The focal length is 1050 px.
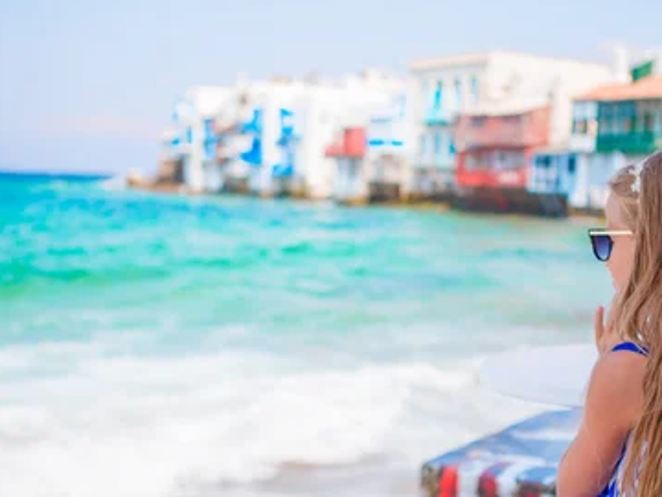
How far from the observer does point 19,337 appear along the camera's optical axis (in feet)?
47.5

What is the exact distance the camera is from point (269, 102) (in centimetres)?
4139

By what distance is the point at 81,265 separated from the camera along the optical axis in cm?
2306

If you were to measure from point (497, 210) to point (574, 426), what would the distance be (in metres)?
33.3

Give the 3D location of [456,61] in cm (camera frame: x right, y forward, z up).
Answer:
(446, 3726, 660)

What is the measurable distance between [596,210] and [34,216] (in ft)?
55.1

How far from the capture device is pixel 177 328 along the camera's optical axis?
16.5 metres

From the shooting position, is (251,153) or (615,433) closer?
(615,433)

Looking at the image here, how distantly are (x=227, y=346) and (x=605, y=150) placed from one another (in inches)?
796

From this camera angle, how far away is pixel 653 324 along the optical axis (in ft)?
3.66

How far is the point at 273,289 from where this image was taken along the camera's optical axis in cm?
2113

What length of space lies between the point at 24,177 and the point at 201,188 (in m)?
13.2

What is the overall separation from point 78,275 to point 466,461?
2025 centimetres

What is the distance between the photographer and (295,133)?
41.4m

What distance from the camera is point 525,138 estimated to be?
34059mm

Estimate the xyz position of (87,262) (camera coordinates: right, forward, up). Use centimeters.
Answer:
(-540, 2359, -31)

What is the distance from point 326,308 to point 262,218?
16969 mm

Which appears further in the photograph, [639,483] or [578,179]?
[578,179]

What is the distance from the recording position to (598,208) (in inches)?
1264

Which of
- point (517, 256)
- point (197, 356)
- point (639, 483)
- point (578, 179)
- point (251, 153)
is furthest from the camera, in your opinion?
point (251, 153)

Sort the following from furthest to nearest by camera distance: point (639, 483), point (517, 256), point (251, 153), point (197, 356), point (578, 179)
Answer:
point (251, 153) → point (578, 179) → point (517, 256) → point (197, 356) → point (639, 483)

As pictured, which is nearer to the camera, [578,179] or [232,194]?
[578,179]

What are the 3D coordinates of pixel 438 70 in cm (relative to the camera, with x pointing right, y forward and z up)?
(391, 3819, 643)
